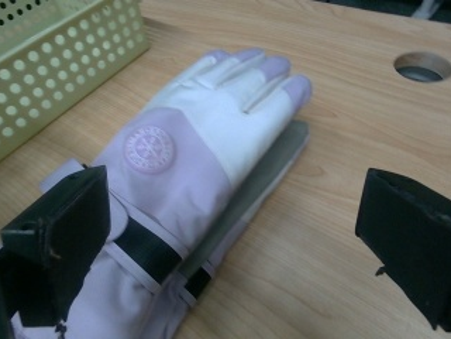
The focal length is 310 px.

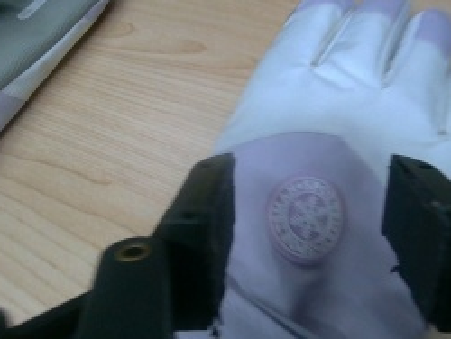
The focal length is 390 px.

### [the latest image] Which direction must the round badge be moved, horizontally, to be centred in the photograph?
left

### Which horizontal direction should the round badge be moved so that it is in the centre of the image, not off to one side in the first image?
right

